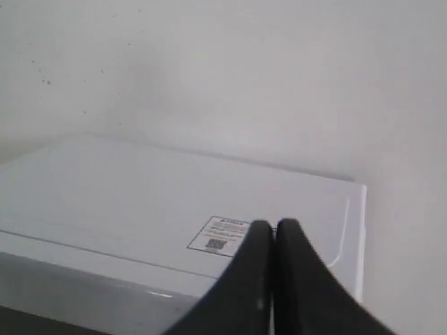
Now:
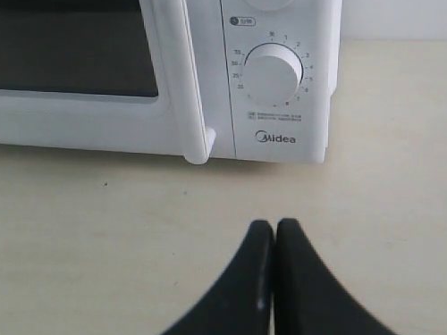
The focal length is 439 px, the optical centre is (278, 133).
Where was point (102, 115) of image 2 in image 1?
out of view
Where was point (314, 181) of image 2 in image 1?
out of view
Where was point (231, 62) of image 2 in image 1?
out of view
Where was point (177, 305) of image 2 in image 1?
out of view
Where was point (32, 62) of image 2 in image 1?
out of view
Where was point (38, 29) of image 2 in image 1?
out of view
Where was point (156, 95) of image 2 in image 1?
out of view
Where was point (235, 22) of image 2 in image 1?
out of view
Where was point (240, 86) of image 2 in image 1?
out of view
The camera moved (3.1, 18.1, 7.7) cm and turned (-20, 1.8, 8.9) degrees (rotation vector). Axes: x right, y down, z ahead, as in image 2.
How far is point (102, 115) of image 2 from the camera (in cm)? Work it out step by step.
Match in image 1: out of view, so can't triangulate
Depth by eye ≈ 39.3 cm
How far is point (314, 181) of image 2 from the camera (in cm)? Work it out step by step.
Match in image 1: out of view, so can't triangulate
Depth by eye ≈ 39.9 cm
